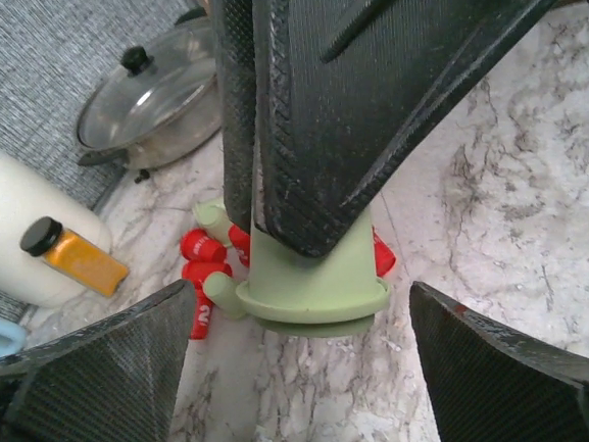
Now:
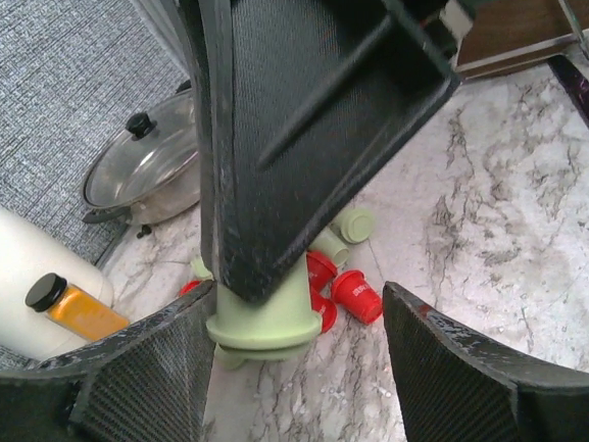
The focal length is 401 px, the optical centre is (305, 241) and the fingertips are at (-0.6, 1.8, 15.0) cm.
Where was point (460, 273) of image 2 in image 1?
[478, 227]
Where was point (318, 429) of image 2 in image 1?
[325, 381]
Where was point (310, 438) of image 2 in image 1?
[316, 390]
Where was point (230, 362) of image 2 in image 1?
[233, 313]
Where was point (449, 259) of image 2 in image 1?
[467, 213]
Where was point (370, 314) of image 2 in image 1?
[381, 268]
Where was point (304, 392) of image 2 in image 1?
[311, 344]
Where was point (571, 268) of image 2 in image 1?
out of view
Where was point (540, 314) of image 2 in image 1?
[562, 272]
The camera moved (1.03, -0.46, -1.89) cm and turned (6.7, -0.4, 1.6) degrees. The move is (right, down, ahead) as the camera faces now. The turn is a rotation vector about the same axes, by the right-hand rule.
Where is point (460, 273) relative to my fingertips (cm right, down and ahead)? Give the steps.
In image 1: (478, 227)
Lens distortion: small
Without the rotation = (478, 227) rotated by (-6.7, 0.4, -1.6) degrees = (482, 269)
Disparity in x = 482 − 460 = 22 px
Pixels from centre = 482 − 305 = 177 px
Depth = (focal length × move right − pixels from centre × move ahead) / disparity = (401 × 1.03 − 177 × (-1.89)) / 22 = (413.03 − (-334.53)) / 22 = 747.56 / 22 = 34.0 cm
Right of the camera ≈ 13.3 cm
Down from the camera ≈ 2.7 cm
Offset = (right, down, depth) − fingertips = (13.3, 2.7, 34.0) − (-0.6, 1.8, 15.0) = (13.9, 0.9, 19.0) cm
Would the fingertips close on that exact spot? no
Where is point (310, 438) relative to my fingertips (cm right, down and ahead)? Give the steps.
In image 1: (316, 390)
Lens distortion: small, but there's too little parallax to triangulate reliably
Depth by eye ≈ 31.2 cm
Right of the camera ≈ 0.5 cm
Down from the camera ≈ 15.5 cm
Offset = (right, down, depth) − fingertips = (0.5, 15.5, 31.2) − (-0.6, 1.8, 15.0) = (1.1, 13.7, 16.2) cm
Would the fingertips close on that exact spot? no
